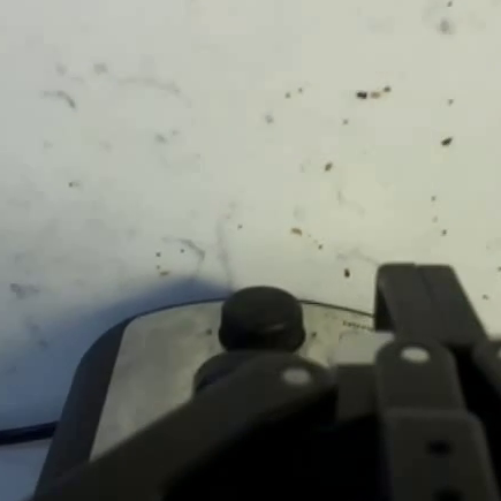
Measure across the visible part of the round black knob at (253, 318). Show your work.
Real size ≈ 2.7 cm
Endpoints: (222, 317), (302, 320)
Size in the image = √((302 - 222)² + (320 - 317)²) = 80 px
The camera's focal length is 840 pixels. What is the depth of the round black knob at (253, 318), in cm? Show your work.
Distance = focal length · real size / size in the image = 840 · 2.7 / 80 = 28.4 cm
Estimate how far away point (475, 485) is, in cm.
9.2
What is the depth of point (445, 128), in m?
0.29
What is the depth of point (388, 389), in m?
0.12
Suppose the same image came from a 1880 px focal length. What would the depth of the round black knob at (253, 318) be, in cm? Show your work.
Distance = focal length · real size / size in the image = 1880 · 2.7 / 80 = 63.5 cm
